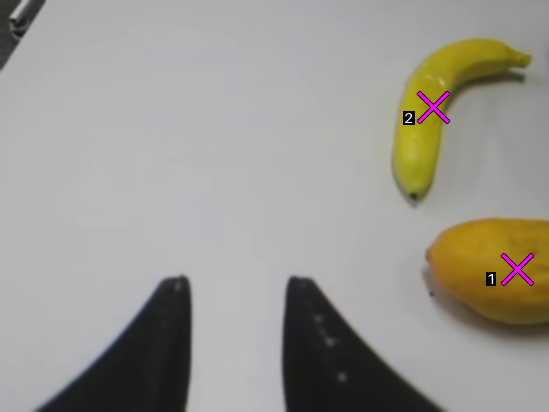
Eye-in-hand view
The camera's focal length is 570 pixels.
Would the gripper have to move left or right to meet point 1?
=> right
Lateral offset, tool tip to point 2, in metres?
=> 0.140 m to the right
